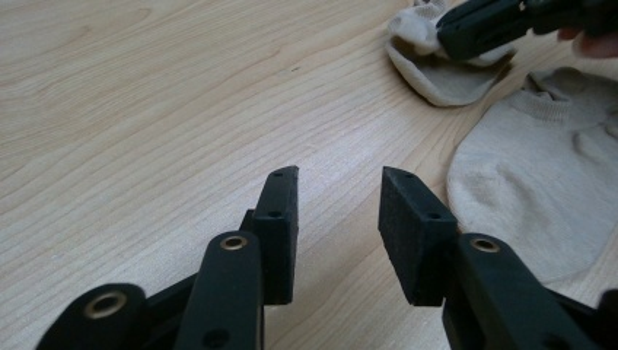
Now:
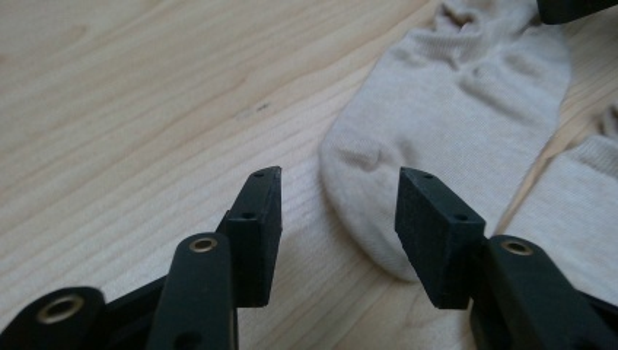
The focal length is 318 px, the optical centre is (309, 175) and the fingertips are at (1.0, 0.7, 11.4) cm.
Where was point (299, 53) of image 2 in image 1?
[317, 35]
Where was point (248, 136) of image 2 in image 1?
[287, 86]
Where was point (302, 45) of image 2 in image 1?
[319, 30]
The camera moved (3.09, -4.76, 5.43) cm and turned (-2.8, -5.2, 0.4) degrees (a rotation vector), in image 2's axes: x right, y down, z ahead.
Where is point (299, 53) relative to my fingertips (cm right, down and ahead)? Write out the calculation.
Same point in image 1: (317, 35)
Lens distortion: small
With the camera's turn undone = (317, 35) rotated by (2.8, 5.2, -0.4) degrees = (345, 15)
Parallax in x = 345 - 299 = 46 px
Pixels from centre = 345 - 309 = 36 px
Depth = (focal length * move right - pixels from centre * move ahead) / parallax = (318 * 3.09 - 36 * 5.43) / 46 = (982.62 - 195.48) / 46 = 787.14 / 46 = 17.1 cm
Right of the camera = (x - centre x) * depth / focal length = (299 - 309) * 17.1 / 318 = -0.5 cm
Down from the camera = (y - centre y) * depth / focal length = (53 - 175) * 17.1 / 318 = -6.6 cm
From the fingertips = (right, down, depth) - fingertips = (-0.5, -6.6, 17.1) - (1.0, 0.7, 11.4) = (-1.5, -7.3, 5.7) cm
Between the fingers? no
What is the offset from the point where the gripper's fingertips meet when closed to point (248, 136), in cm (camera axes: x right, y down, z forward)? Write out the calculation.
Same point in image 1: (287, 86)
Lens distortion: small
With the camera's turn undone = (287, 86) rotated by (2.8, 5.2, -0.4) degrees = (315, 69)
Parallax in x = 315 - 248 = 67 px
Pixels from centre = 315 - 309 = 6 px
Depth = (focal length * move right - pixels from centre * move ahead) / parallax = (318 * 3.09 - 6 * 5.43) / 67 = (982.62 - 32.58) / 67 = 950.04 / 67 = 14.2 cm
Right of the camera = (x - centre x) * depth / focal length = (248 - 309) * 14.2 / 318 = -2.7 cm
Down from the camera = (y - centre y) * depth / focal length = (136 - 175) * 14.2 / 318 = -1.7 cm
From the fingertips = (right, down, depth) - fingertips = (-2.7, -1.7, 14.2) - (1.0, 0.7, 11.4) = (-3.7, -2.4, 2.8) cm
Between the fingers? no
